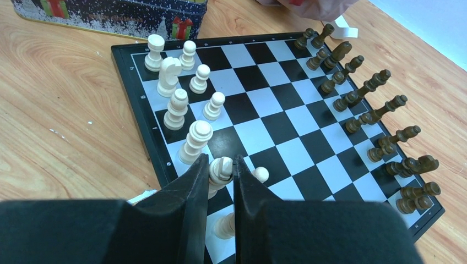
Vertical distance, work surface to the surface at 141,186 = 0.0 in
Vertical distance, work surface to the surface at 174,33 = 0.7 in
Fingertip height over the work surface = 2.4 in
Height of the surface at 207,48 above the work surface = 0.6 in
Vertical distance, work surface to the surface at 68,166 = 0.0 in
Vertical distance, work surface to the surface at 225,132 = 0.7 in
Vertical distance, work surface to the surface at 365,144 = 0.7 in
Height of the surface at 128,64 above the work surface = 0.6 in
